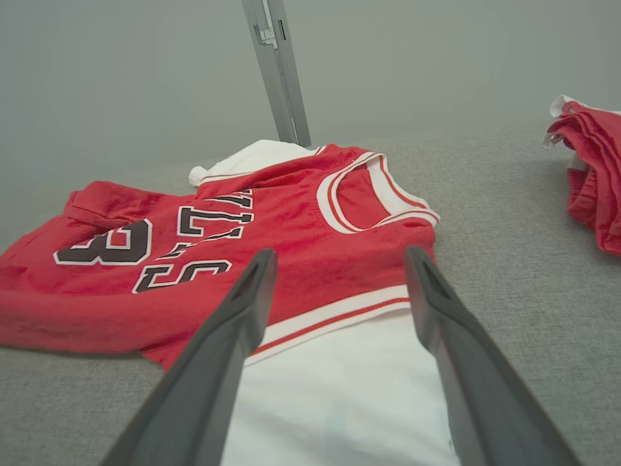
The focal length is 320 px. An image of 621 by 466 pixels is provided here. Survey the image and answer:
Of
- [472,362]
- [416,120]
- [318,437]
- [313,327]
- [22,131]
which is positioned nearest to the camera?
[472,362]

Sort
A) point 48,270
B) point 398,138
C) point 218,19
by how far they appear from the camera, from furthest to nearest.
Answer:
point 218,19, point 398,138, point 48,270

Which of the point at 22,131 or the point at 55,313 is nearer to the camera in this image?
the point at 55,313

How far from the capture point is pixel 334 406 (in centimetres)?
15.3

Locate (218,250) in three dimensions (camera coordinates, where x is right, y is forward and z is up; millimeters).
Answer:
(-71, 251, -14)

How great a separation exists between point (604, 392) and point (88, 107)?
98.9 cm

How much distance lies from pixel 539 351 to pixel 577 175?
0.580 feet

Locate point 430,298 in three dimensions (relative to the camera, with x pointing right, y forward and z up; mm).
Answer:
(32, 83, -17)

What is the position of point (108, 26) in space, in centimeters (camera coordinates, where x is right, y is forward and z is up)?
(-41.4, 65.7, 42.4)

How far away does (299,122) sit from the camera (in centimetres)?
74.7

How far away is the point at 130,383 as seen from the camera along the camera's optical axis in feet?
0.636

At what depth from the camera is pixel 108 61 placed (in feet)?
2.289

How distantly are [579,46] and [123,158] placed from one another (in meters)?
1.058

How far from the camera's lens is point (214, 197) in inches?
12.37

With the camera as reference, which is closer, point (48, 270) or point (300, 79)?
point (48, 270)

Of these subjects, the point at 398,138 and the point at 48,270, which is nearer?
the point at 48,270

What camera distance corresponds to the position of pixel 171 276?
0.791 feet

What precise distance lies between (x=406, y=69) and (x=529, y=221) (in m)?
0.529

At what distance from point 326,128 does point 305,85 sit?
10.4cm

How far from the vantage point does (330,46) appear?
0.640 meters

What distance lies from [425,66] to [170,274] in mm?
640

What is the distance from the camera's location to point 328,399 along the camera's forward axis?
6.18 inches

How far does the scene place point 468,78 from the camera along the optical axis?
0.640 m
